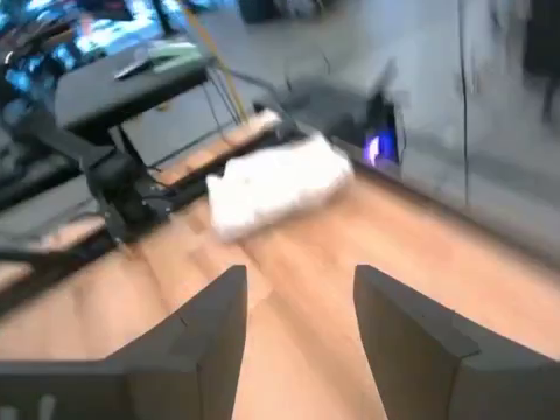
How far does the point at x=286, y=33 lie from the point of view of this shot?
423.6 cm or so.
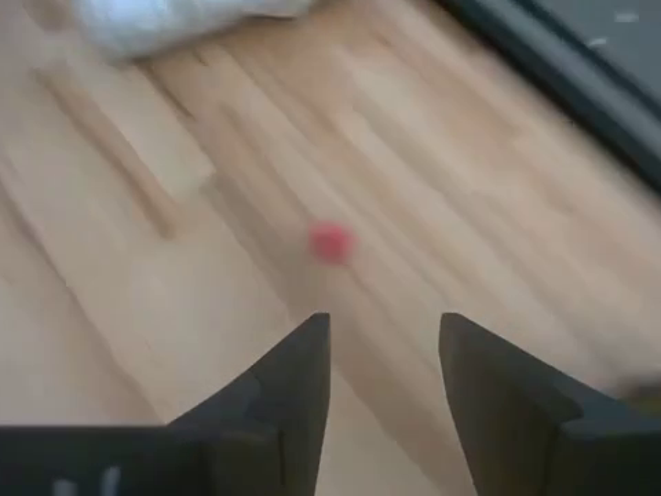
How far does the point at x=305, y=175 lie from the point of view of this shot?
34.9 cm or so.
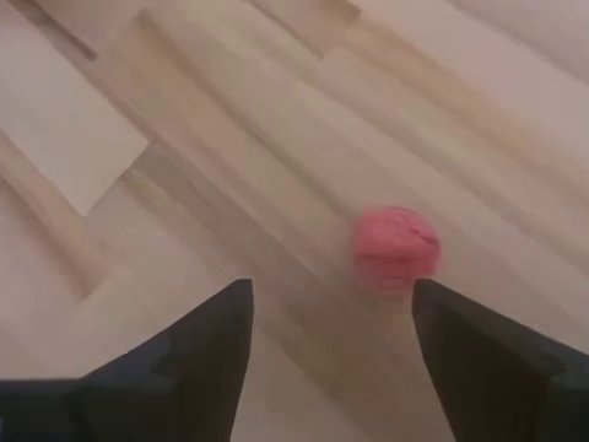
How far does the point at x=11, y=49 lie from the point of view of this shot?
18.7 cm or so.
